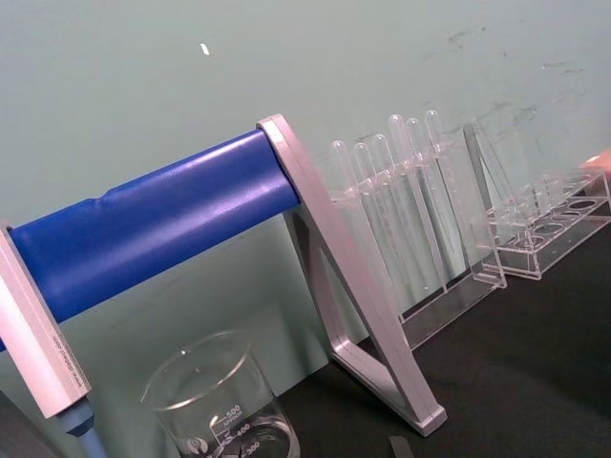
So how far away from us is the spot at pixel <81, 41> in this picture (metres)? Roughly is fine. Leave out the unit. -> 0.38
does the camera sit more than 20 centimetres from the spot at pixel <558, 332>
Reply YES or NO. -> YES
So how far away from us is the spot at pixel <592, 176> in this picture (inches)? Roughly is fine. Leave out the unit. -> 24
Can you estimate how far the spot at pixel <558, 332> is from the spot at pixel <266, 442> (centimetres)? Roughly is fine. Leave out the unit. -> 31
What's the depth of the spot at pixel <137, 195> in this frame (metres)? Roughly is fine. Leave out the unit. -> 0.27
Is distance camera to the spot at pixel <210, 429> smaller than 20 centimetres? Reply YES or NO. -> NO
